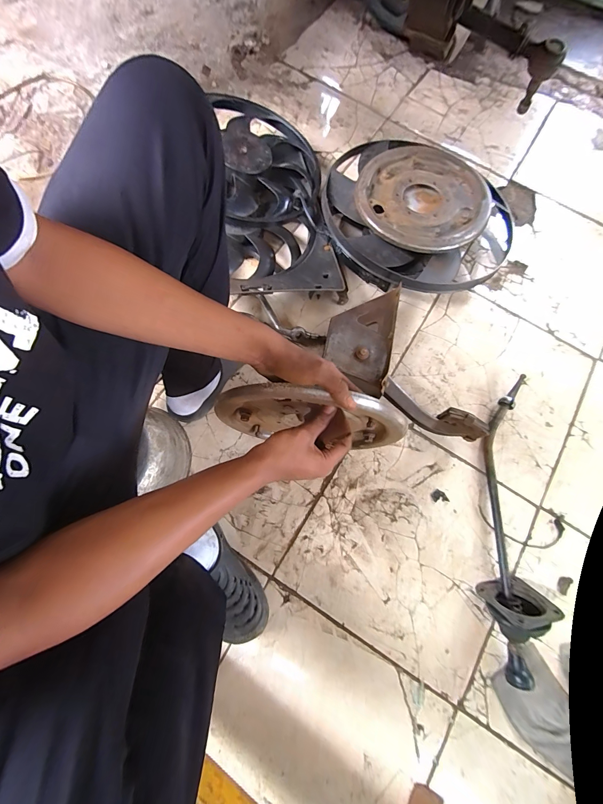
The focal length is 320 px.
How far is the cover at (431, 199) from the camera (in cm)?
73.2
